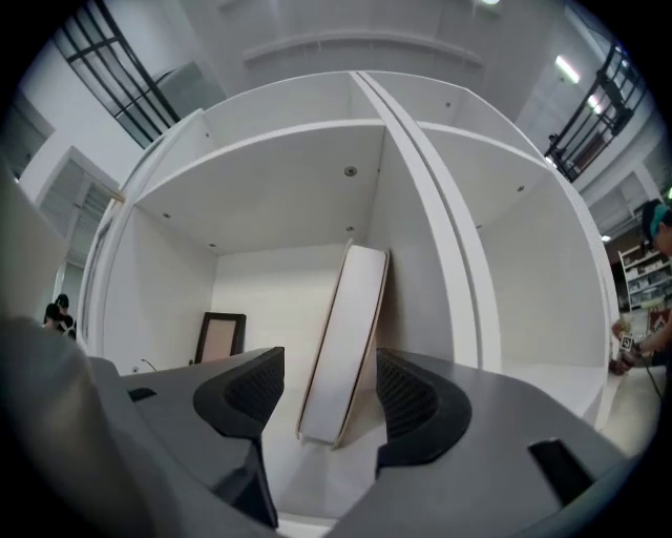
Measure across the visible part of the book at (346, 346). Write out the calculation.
Real size: about 4.6 cm
Endpoints: (321, 339), (369, 353)
Apparent size = sqrt((369 - 321)^2 + (353 - 339)^2) = 50 px
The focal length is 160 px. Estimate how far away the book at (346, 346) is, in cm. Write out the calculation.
Depth = focal length * real size / apparent size = 160 * 4.6 / 50 = 14.7 cm
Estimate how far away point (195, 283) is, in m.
0.288
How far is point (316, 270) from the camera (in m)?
0.327
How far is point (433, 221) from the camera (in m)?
0.083
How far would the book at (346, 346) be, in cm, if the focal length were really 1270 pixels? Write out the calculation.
Depth = focal length * real size / apparent size = 1270 * 4.6 / 50 = 116.8 cm
